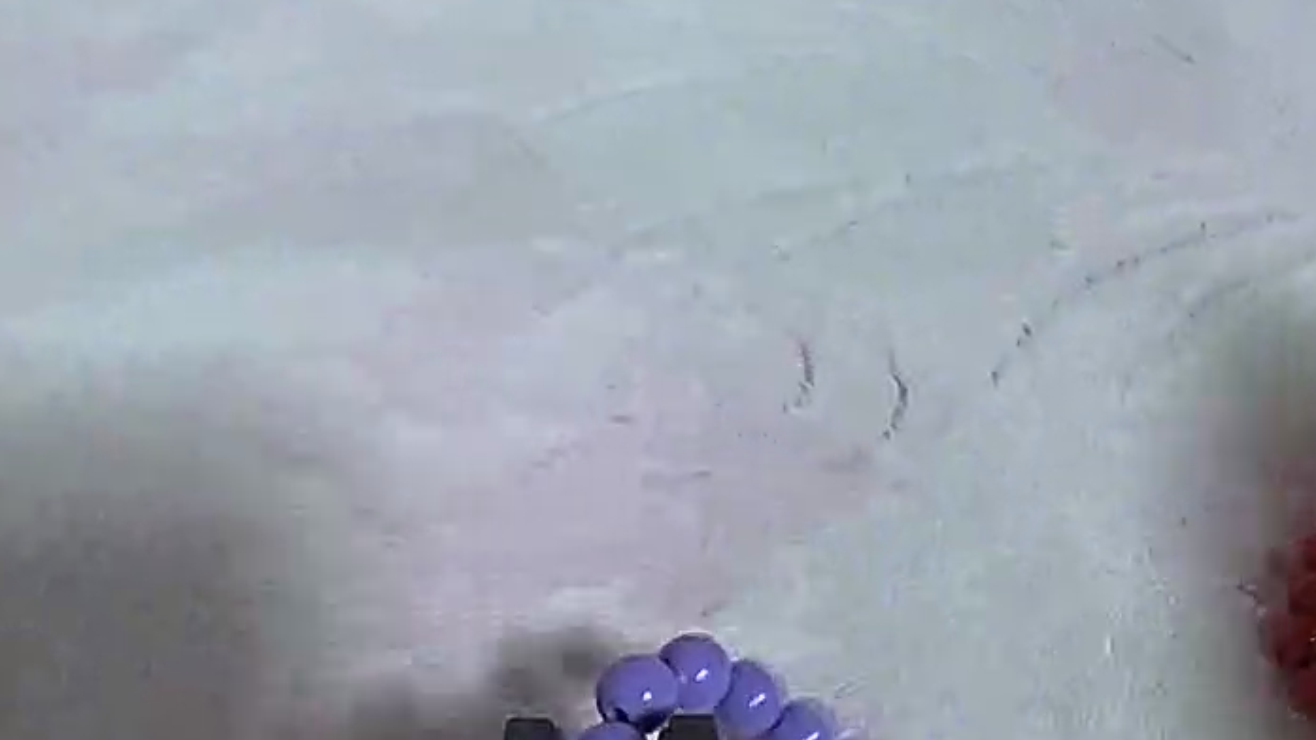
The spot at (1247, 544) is 0.000 m above the work surface.
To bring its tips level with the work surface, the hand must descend 0.021 m.
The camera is 0.145 m above the work surface.
